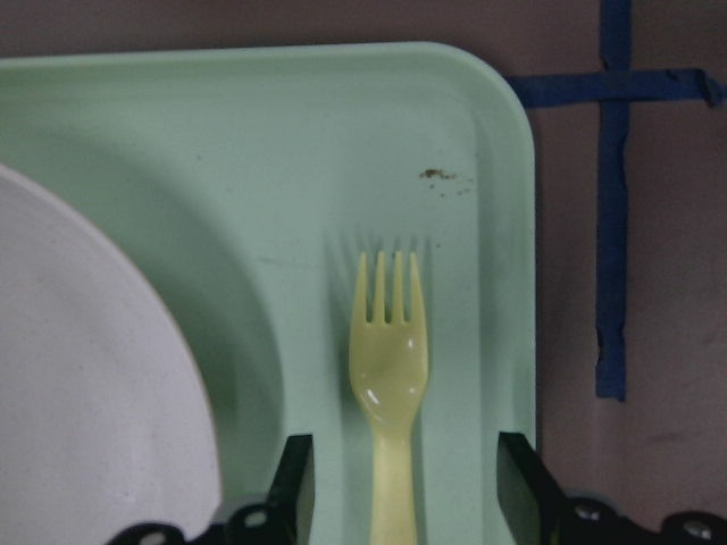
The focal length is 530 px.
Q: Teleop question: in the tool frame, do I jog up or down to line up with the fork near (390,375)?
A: up
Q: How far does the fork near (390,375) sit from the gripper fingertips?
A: 2.7 cm
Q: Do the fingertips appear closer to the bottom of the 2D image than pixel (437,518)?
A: no
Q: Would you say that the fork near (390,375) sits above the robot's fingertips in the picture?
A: yes
